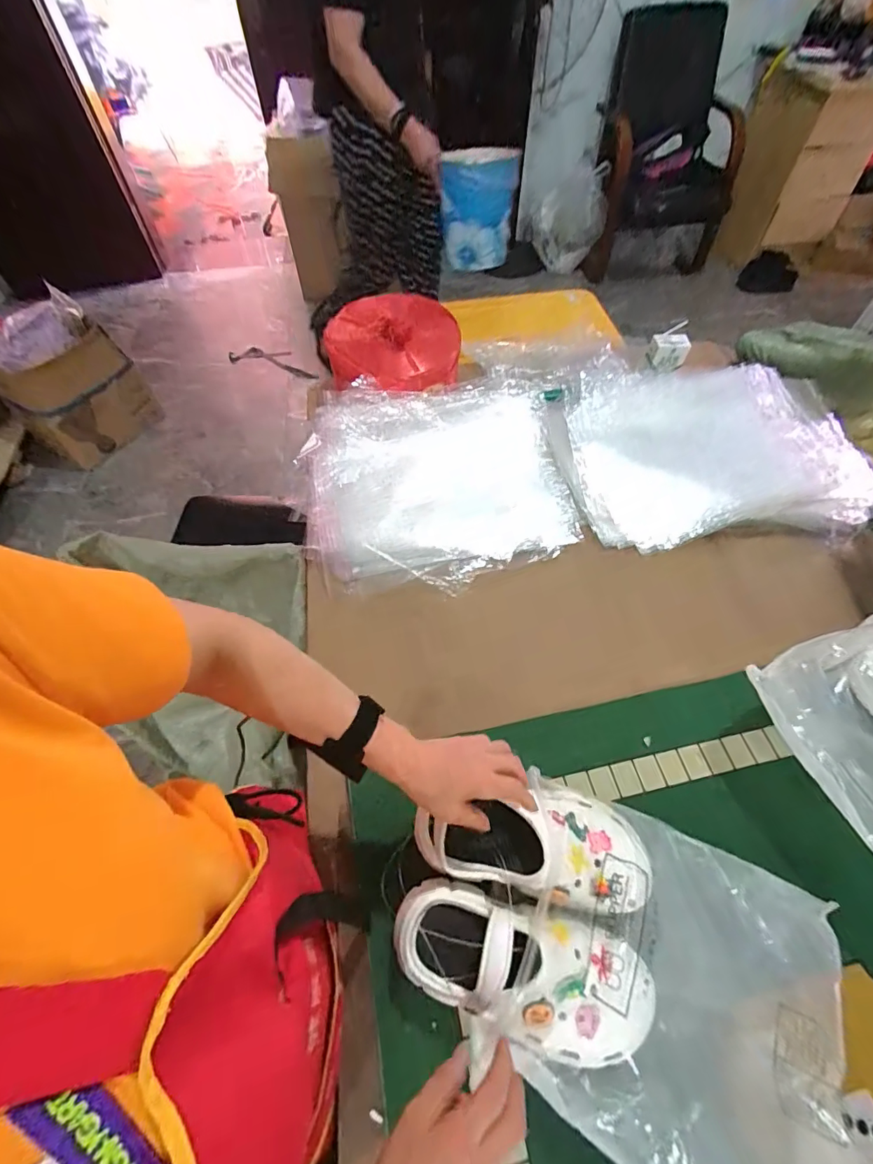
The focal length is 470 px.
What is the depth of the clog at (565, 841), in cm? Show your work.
Edges: (416, 811), (651, 873)
True span ~ 25.4 cm
Span in pixels = sqrt((651 - 416)**2 + (873 - 811)**2) = 243 px
Depth = focal length * true span / span in pixels = 470 * 25.4 / 243 = 49.1 cm
